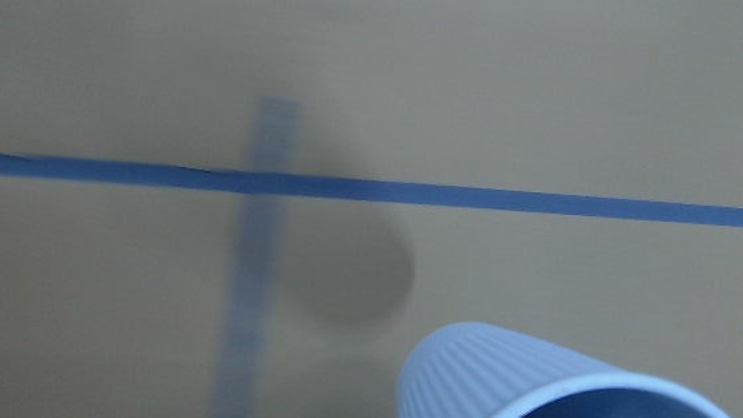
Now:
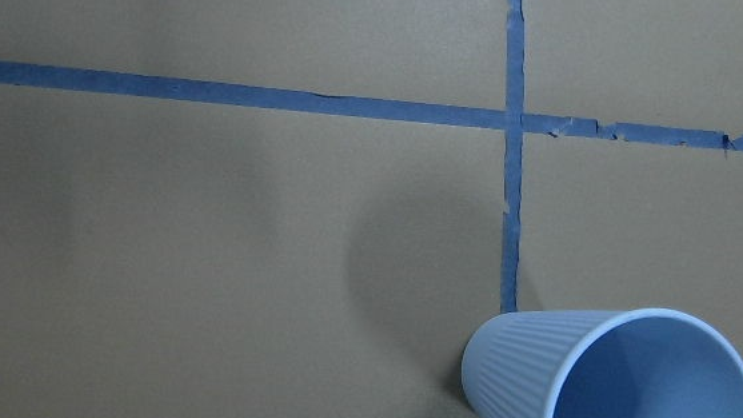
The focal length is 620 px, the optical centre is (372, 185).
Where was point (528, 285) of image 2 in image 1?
out of view
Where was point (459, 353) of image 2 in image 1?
out of view
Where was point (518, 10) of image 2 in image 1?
out of view
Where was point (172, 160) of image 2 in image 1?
[727, 282]
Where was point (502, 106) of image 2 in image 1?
out of view
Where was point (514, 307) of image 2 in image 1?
out of view
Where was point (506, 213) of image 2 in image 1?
out of view
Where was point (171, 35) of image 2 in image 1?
[732, 169]
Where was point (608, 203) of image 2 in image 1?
out of view
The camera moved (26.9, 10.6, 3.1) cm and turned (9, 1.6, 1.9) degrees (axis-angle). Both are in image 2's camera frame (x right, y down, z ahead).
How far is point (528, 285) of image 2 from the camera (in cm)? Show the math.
Match in image 1: out of view, so can't triangulate
Depth ≈ 31.4 cm
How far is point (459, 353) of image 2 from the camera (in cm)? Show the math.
Match in image 1: out of view, so can't triangulate
Depth ≈ 30.4 cm
